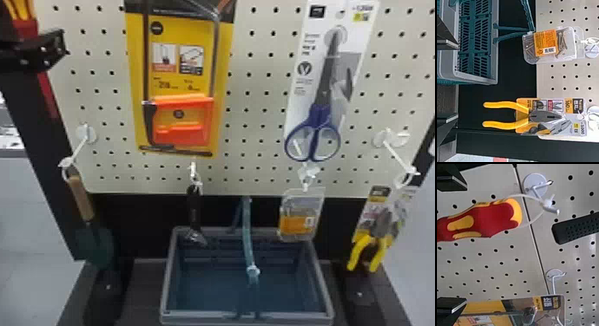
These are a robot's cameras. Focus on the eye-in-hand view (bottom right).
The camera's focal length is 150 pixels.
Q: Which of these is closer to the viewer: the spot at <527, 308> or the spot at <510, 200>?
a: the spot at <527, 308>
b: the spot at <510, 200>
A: b
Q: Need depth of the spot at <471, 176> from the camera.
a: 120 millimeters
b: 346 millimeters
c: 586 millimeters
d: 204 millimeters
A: d
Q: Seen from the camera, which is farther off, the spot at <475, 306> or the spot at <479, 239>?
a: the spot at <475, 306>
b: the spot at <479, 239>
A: b
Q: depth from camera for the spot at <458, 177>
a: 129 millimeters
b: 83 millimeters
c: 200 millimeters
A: a
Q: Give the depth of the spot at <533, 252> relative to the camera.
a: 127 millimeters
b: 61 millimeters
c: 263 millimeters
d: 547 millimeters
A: c
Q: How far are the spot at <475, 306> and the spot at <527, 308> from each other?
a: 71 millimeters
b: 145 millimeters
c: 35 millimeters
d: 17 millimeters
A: a
